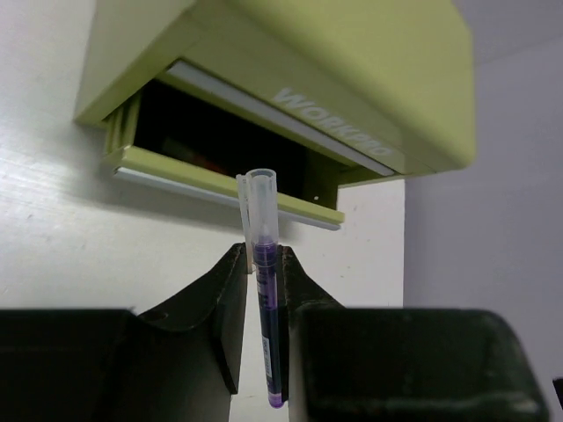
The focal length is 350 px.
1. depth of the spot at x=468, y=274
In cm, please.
60 cm from the camera.
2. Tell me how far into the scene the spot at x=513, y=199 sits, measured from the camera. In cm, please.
Looks like 58 cm.
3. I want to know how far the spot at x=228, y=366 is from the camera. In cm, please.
Somewhere near 9 cm.
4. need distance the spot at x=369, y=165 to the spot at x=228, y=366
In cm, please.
About 28 cm apart.
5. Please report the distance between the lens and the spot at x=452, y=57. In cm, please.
Its depth is about 29 cm.
